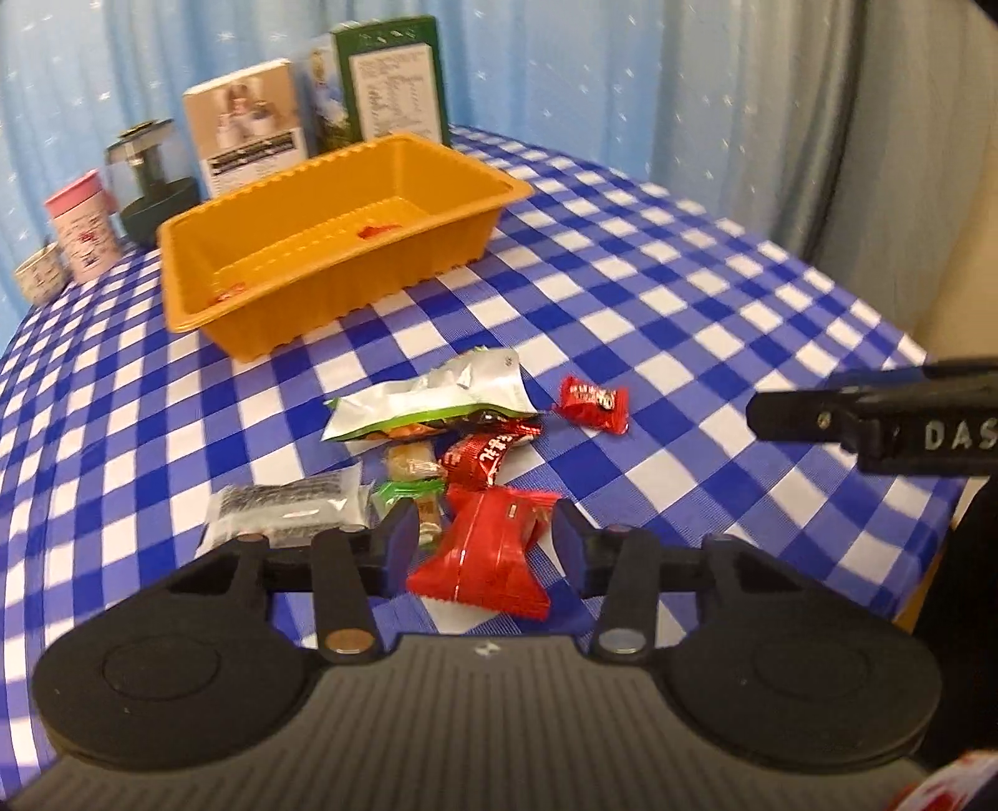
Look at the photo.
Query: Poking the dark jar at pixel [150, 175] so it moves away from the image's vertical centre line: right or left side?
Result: right
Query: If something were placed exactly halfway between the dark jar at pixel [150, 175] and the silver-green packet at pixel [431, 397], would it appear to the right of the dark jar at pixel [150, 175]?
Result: yes
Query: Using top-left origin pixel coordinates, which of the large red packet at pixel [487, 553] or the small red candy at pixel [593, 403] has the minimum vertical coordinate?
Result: the small red candy
